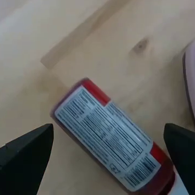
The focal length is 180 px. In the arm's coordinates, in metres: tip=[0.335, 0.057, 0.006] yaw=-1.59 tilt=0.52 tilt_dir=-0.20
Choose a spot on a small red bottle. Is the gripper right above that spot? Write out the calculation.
Small red bottle: at (112, 142)
Going straight down, the gripper lands at: (110, 129)
Gap right in the picture ≈ -0.001 m
Gap up in the picture ≈ -0.007 m
Picture right, in the arm's axes = (cos(yaw), sin(yaw)) = (cos(-1.59), sin(-1.59)) = (-0.019, -1.000)
Picture up, in the arm's axes = (-sin(yaw), cos(yaw)) = (1.000, -0.019)
Move = gap right · picture right + gap up · picture up = -0.001 · (-0.019, -1.000) + (-0.007) · (1.000, -0.019) = (-0.007, 0.001) m
Target = tip + move = (0.335, 0.057) + (-0.007, 0.001) = (0.328, 0.058) m
Distance to move = √((-0.007)² + 0.001²) = 0.007 m
Lined up (within 0.02 m)? 0.007 < 0.02, so yes
